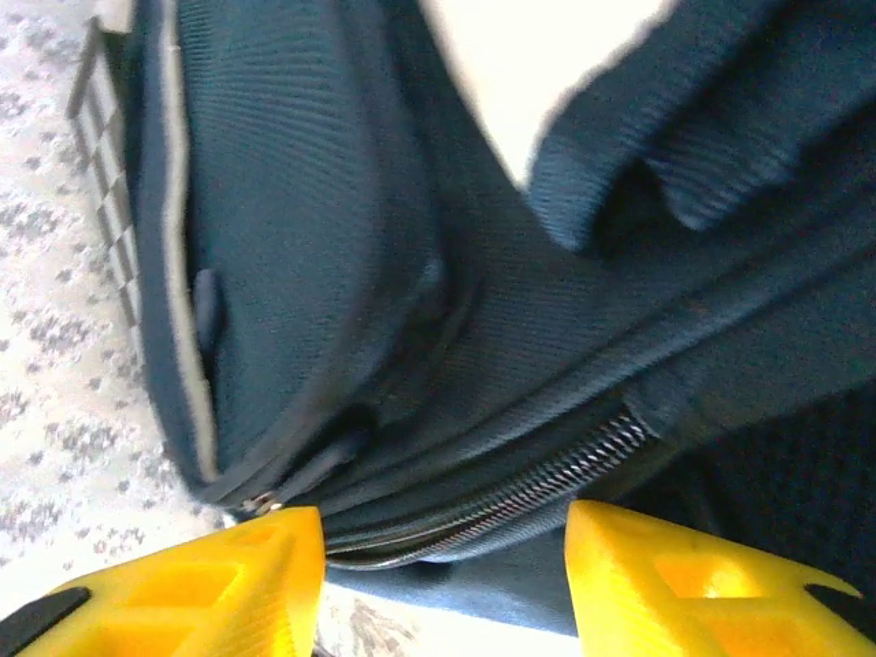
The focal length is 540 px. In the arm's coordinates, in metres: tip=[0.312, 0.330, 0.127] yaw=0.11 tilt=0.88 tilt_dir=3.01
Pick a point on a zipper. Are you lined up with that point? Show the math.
Zipper: at (405, 541)
Where the gripper would land if it went straight down: (472, 517)
Offset right in the image ≈ -0.015 m
Offset up in the image ≈ -0.011 m
Image right, in the arm's axes = (cos(yaw), sin(yaw)) = (cos(0.11), sin(0.11)) = (0.994, 0.110)
Image up, in the arm's axes = (-sin(yaw), cos(yaw)) = (-0.110, 0.994)
Move = offset right × image right + offset up × image up = -0.015 × (0.994, 0.110) + (-0.011) × (-0.110, 0.994) = (-0.014, -0.013) m
Target = tip + move = (0.312, 0.330) + (-0.014, -0.013) = (0.298, 0.317) m
Distance to move = √((-0.014)² + (-0.013)²) = 0.019 m
Lined up (within 0.02 m)? 0.019 < 0.02, so yes
